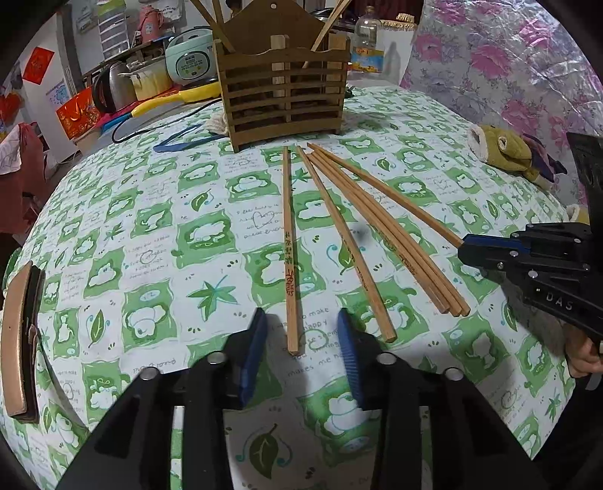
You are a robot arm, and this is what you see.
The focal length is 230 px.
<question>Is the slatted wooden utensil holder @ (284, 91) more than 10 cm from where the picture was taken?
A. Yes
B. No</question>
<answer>A</answer>
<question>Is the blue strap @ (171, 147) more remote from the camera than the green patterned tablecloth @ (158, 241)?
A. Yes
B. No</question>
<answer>A</answer>
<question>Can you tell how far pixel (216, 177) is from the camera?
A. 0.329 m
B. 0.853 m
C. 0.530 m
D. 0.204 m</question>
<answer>D</answer>
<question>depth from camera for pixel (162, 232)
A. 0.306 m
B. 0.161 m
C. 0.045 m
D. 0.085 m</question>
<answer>B</answer>
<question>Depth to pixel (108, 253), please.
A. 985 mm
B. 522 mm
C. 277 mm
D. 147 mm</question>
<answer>D</answer>
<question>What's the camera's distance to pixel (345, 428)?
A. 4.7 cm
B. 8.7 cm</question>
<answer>B</answer>
